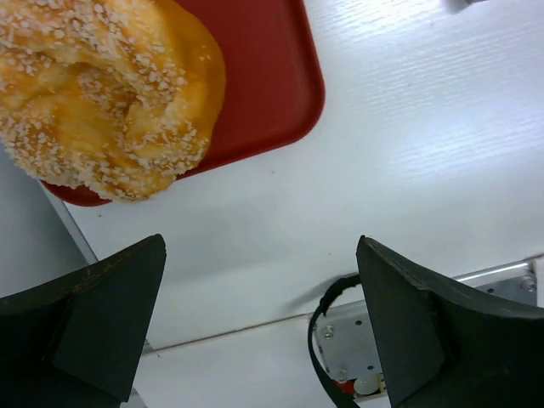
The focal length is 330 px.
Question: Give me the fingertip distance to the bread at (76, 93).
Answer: about 5.2 in

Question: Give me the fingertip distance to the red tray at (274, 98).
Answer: about 5.1 in

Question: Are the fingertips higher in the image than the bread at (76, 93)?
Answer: no

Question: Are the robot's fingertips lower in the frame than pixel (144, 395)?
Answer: no

